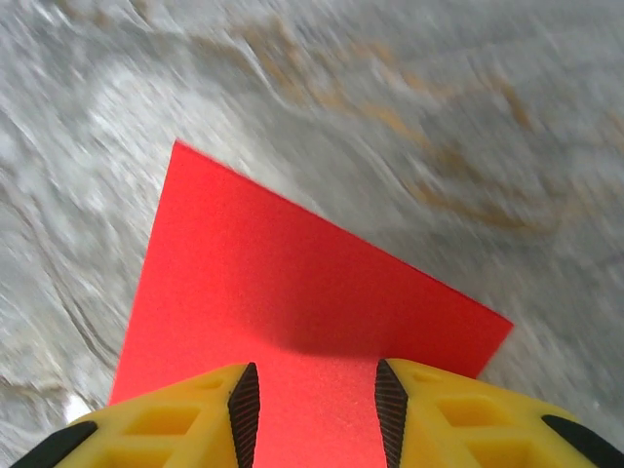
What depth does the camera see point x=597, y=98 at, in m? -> 0.067 m.
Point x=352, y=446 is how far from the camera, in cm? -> 10.3 cm.
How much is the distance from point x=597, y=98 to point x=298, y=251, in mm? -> 68 mm.
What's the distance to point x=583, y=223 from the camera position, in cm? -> 7.2 cm.
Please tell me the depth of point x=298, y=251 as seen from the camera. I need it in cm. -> 9.6 cm.
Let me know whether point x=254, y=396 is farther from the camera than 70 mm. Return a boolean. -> True
